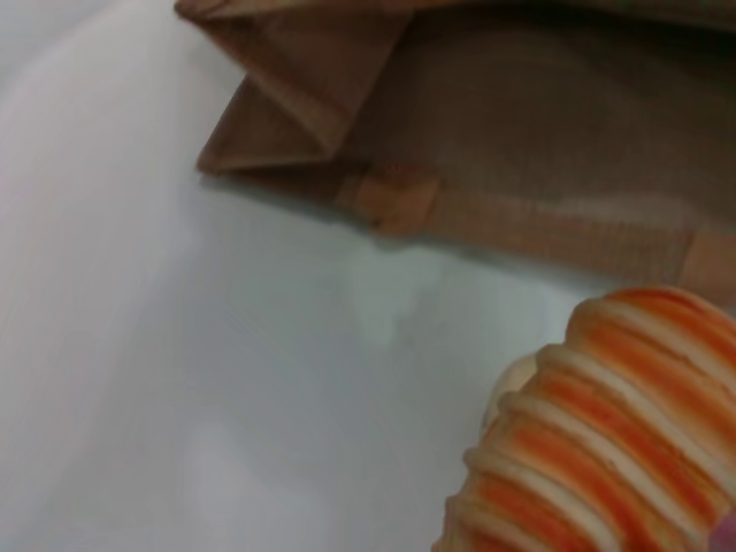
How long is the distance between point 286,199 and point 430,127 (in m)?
0.088

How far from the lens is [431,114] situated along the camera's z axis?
1.246ft

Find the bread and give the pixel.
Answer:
(598, 427)

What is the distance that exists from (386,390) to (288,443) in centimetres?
4.9

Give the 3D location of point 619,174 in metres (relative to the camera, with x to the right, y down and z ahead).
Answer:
(0.127, -0.054, 0.367)

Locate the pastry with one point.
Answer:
(621, 426)

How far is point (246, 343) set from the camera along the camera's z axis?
31.9 centimetres

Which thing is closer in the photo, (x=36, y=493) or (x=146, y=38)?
(x=36, y=493)

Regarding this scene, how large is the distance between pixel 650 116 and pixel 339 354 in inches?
8.55

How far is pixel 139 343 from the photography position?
314mm

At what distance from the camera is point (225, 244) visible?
34.1cm

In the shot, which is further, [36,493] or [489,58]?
[489,58]

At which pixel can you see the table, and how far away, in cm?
[174, 368], 31.0 cm

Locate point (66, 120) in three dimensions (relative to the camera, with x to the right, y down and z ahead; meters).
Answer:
(-0.161, -0.082, 0.365)

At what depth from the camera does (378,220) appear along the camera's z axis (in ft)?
1.158

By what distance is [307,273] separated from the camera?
13.30 inches

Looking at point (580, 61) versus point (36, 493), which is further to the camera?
point (580, 61)

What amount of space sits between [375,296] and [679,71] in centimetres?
22.2

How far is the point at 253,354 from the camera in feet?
1.038

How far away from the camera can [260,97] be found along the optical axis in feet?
1.232
